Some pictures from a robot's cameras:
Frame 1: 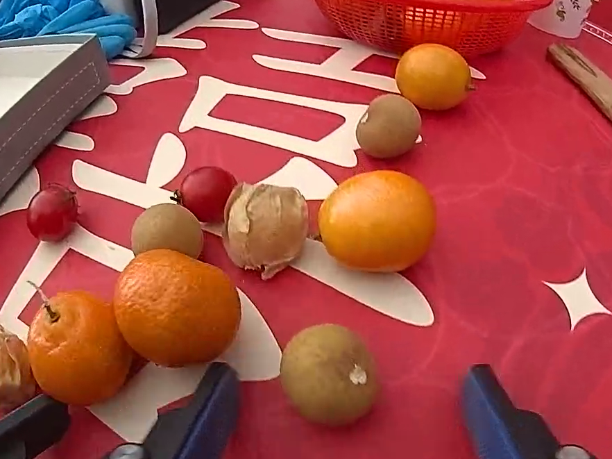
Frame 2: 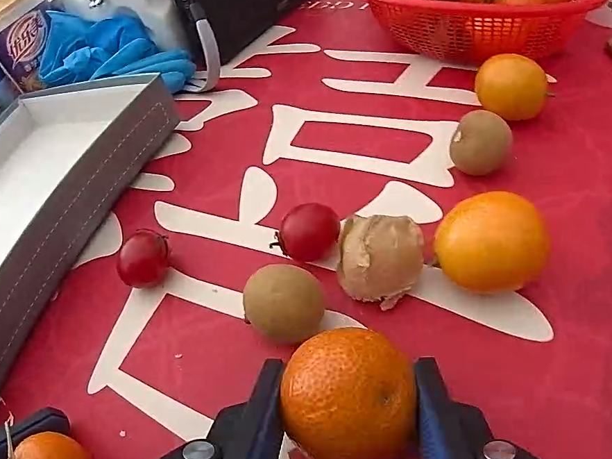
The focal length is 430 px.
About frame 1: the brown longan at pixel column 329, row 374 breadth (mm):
24
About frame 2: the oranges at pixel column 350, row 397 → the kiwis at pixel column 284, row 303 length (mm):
44
